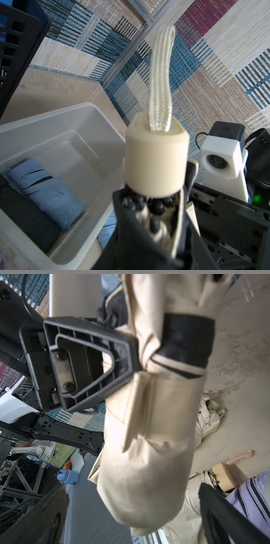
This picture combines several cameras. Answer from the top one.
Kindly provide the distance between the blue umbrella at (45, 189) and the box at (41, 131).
11.5 centimetres

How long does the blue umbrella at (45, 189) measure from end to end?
16.0 centimetres

